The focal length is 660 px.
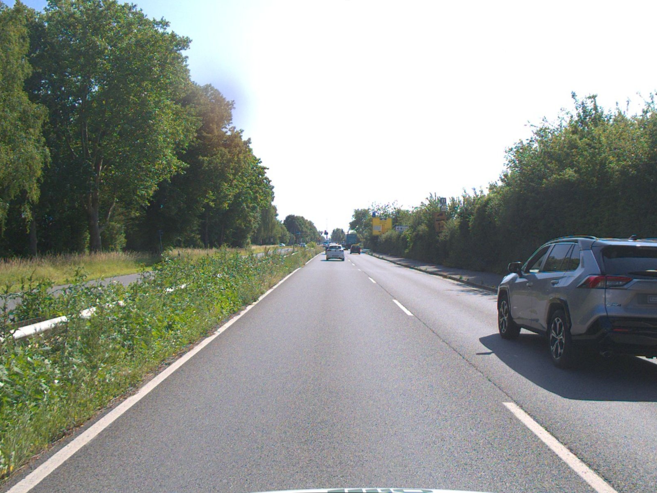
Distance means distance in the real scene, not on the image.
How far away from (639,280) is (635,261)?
1.21 feet

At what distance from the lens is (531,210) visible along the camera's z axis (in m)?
27.9

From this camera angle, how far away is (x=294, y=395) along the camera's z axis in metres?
6.71

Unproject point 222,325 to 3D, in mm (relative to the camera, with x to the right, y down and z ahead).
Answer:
(-1929, 1375, 12166)

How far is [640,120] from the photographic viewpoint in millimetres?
21603

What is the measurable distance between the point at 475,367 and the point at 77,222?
62.8 m

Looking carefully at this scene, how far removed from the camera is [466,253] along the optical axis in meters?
41.3

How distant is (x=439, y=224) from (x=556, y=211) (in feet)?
85.3

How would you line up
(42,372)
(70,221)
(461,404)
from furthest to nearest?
(70,221) → (461,404) → (42,372)

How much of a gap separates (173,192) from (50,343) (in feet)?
164

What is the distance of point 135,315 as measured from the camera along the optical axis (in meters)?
8.23

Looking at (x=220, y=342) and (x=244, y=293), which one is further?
(x=244, y=293)

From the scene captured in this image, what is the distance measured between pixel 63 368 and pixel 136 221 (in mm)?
58686

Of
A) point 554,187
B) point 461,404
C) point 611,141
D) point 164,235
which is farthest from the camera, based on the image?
point 164,235

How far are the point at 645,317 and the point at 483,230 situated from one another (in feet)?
99.5

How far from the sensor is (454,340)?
10678mm

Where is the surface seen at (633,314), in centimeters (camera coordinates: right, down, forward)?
(320, 68, 688)

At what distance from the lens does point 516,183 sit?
29737 mm

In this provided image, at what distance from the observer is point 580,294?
8.09 metres

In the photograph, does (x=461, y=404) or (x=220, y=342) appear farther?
(x=220, y=342)

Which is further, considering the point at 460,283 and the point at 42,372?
the point at 460,283

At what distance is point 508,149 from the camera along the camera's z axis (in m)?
28.1

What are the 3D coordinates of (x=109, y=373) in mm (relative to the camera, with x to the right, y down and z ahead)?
(-2121, 1175, 6500)
